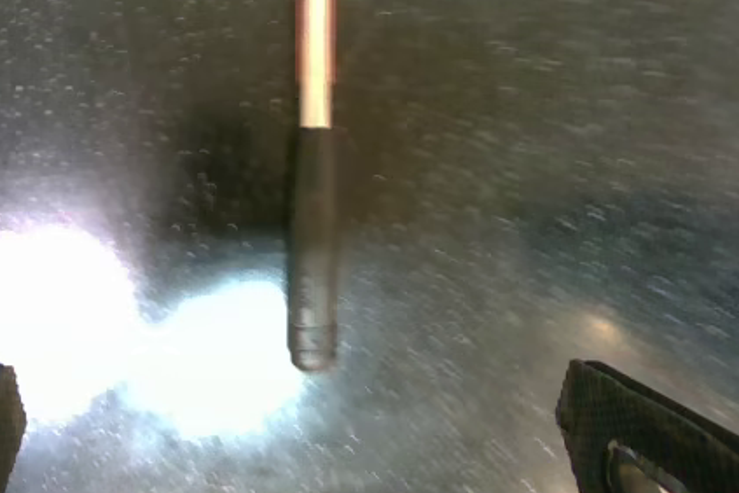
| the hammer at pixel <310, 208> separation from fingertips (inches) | 3.6 |
